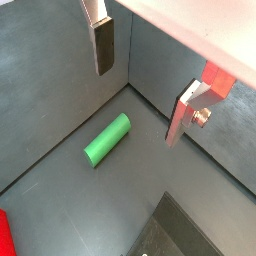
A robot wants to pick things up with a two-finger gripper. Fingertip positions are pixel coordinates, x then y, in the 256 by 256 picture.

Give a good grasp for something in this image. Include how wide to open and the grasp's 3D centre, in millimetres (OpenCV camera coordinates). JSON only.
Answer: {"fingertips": [[99, 129], [116, 160]], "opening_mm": 68, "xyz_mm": [-36, 24, 323]}

